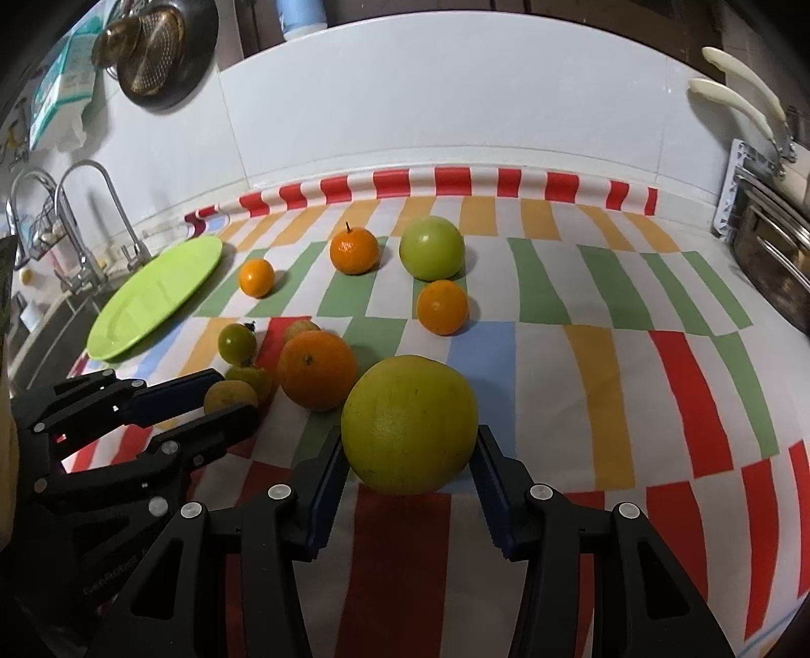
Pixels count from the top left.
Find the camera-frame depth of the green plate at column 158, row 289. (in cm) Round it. roughly 29 centimetres
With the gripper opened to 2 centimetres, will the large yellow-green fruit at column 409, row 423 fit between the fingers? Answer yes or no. no
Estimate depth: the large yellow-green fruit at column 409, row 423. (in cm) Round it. roughly 9 centimetres
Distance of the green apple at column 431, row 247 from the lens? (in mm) roughly 207 millimetres
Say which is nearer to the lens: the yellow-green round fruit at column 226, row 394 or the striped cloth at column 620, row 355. the yellow-green round fruit
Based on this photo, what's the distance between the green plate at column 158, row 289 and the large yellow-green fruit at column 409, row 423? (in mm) roughly 385 millimetres
